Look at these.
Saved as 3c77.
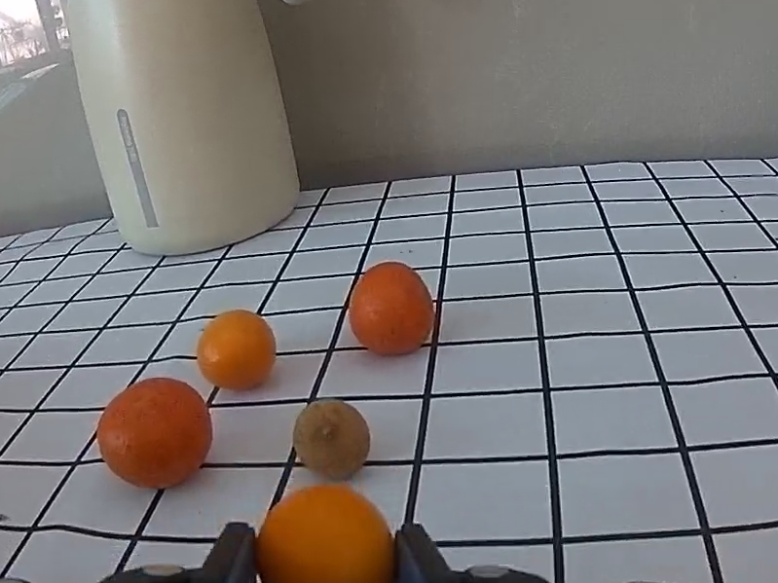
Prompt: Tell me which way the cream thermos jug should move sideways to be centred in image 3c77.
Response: right

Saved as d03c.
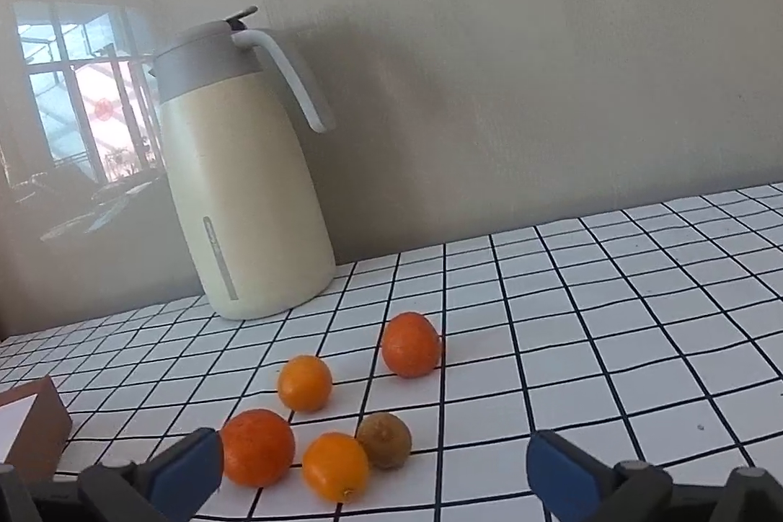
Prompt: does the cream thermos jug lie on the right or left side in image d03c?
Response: left

